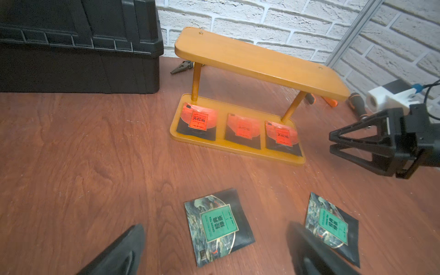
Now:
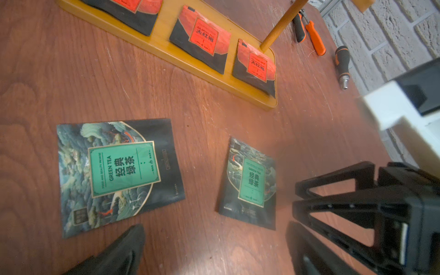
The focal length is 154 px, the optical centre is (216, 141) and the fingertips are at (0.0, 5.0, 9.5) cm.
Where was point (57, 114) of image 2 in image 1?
[182, 197]
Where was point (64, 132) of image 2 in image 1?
[188, 206]
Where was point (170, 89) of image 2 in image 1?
[231, 168]
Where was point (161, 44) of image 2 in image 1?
[221, 142]
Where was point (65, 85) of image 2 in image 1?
[182, 180]
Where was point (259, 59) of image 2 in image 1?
[282, 130]
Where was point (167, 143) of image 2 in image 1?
[237, 204]
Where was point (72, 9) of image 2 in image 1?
[178, 138]
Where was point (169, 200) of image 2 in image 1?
[246, 243]
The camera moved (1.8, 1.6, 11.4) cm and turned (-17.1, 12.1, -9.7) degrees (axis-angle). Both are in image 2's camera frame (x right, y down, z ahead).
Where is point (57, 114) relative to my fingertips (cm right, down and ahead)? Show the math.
In image 1: (182, 197)
Lens distortion: small
Without the rotation = (182, 197) rotated by (17.1, -12.1, 9.7) degrees = (143, 142)
Shift in x = 143 - 57 = 86 px
Pixels from centre = 143 - 216 = -73 px
Depth = (focal length · move right - pixels from centre · move ahead) / shift = (154 · 1.8 - (-73) · 11.4) / 86 = (277.2 - (-832.2)) / 86 = 1109.4 / 86 = 12.9 cm
Right of the camera ≈ -13.3 cm
Down from the camera ≈ -2.1 cm
From the fingertips = (right, down, depth) - fingertips = (-13.3, -2.1, 12.9) - (0.0, 5.0, 9.5) = (-13.3, -7.1, 3.4) cm
Would closing now pinch that exact spot? no
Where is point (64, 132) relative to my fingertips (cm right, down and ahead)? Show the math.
In image 1: (188, 206)
Lens distortion: small
Without the rotation = (188, 206) rotated by (17.1, -12.1, 9.7) degrees = (149, 151)
Shift in x = 149 - 64 = 85 px
Pixels from centre = 149 - 216 = -67 px
Depth = (focal length · move right - pixels from centre · move ahead) / shift = (154 · 1.8 - (-67) · 11.4) / 85 = (277.2 - (-763.8)) / 85 = 1041 / 85 = 12.2 cm
Right of the camera = (x - centre x) · depth / focal length = (64 - 216) · 12.2 / 154 = -12.0 cm
Down from the camera = (y - centre y) · depth / focal length = (132 - 141) · 12.2 / 154 = -0.7 cm
From the fingertips = (right, down, depth) - fingertips = (-12.0, -0.7, 12.2) - (0.0, 5.0, 9.5) = (-12.0, -5.7, 2.7) cm
Would closing now pinch that exact spot? no
